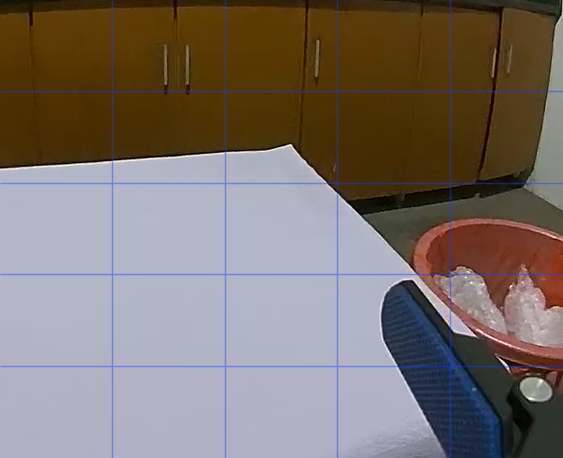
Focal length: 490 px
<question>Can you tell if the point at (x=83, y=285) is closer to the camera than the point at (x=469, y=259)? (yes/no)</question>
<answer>Yes</answer>
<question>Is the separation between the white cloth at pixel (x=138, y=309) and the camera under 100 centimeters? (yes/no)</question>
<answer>Yes</answer>
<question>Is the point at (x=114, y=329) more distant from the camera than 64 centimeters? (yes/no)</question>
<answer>No</answer>
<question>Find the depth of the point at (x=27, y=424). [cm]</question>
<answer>27.1</answer>
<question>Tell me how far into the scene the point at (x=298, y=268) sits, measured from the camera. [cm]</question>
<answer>47.7</answer>
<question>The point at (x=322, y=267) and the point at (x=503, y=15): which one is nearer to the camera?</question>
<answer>point at (x=322, y=267)</answer>
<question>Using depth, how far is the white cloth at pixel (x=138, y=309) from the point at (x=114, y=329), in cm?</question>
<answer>3.3</answer>
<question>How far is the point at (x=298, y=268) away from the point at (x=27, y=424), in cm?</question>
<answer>28.7</answer>
